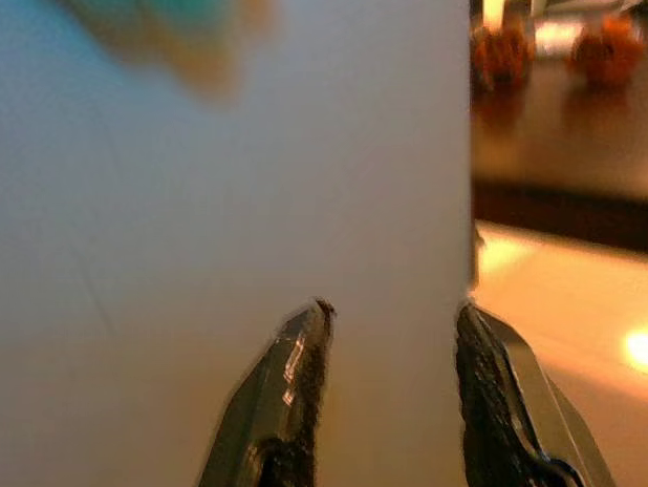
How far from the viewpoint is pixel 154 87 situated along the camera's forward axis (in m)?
0.149

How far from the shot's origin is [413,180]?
0.910ft

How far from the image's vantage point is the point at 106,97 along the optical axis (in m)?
0.139

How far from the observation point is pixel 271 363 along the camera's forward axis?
0.085 meters

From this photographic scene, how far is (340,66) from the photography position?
21.2 centimetres

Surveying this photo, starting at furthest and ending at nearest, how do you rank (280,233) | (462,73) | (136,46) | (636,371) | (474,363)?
(636,371)
(462,73)
(280,233)
(136,46)
(474,363)

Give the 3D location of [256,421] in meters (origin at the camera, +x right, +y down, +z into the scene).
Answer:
(-0.011, 0.030, 0.072)

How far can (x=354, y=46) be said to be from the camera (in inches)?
8.48

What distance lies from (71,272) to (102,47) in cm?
7.4

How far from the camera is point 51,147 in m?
0.133

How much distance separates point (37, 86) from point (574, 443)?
15.9cm

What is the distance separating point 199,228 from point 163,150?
35 mm

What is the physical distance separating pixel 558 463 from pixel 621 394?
0.975m

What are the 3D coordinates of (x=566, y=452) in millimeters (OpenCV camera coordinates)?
(37, 32, 64)

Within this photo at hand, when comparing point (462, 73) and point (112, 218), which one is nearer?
point (112, 218)

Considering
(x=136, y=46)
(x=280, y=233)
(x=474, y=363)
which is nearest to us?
(x=474, y=363)

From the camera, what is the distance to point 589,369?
2.826ft

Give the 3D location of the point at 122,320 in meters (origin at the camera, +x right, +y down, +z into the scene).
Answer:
(-0.074, 0.028, 0.156)

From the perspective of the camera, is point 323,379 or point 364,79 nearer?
point 323,379

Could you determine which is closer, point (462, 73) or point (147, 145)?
point (147, 145)

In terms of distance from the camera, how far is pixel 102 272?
153mm

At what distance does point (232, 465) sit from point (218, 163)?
0.131m
